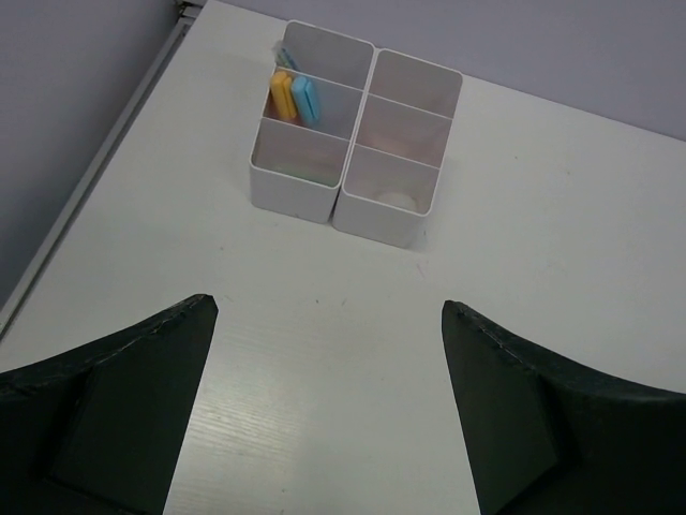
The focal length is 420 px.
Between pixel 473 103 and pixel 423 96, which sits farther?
pixel 473 103

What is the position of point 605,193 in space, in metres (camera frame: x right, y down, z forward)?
(0.370, -0.096, 0.589)

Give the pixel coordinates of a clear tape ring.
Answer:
(396, 197)

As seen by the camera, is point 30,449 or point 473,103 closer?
point 30,449

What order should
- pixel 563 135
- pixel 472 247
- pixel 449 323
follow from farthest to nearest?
pixel 563 135 > pixel 472 247 > pixel 449 323

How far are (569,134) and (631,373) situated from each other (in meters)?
0.359

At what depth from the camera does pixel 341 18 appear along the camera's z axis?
61.3 centimetres

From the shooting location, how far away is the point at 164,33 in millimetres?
626

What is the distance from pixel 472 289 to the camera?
1.570 ft

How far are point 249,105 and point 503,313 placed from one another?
0.403m

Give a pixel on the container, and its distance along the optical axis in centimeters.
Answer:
[379,217], 44.1 centimeters

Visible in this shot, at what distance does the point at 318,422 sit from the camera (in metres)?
0.385

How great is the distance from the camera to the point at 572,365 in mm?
88

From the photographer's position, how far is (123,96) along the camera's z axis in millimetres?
551

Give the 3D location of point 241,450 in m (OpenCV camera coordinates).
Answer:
(-0.088, 0.164, 0.363)

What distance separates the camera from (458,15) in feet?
1.897

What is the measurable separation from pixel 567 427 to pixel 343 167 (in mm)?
375

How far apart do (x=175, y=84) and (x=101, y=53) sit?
85 millimetres

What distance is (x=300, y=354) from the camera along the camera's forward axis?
1.344 ft
